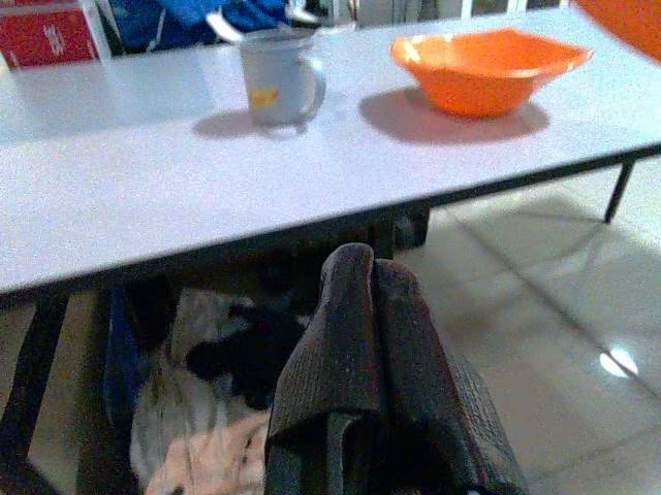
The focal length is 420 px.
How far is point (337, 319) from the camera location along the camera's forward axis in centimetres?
6.9

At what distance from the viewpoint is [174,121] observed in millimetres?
424

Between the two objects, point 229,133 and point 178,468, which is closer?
point 229,133

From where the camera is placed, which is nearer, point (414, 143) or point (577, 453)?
point (414, 143)

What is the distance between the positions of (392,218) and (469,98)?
0.568 ft

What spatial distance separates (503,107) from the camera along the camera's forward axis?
0.40 metres

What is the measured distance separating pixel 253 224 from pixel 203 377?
47.5cm

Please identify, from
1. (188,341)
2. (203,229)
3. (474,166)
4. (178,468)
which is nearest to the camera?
(203,229)

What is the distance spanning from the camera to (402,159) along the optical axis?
333mm

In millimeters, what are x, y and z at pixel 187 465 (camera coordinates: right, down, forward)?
(-203, 301, 566)

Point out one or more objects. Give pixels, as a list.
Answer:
- orange bowl [485, 67]

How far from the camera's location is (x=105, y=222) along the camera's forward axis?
0.904ft

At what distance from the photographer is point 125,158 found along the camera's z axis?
35.8 cm

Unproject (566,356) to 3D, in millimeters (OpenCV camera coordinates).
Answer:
(563, 269, 1011)

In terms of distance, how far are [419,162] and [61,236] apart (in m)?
0.26

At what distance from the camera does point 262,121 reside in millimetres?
410

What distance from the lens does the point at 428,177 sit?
305mm
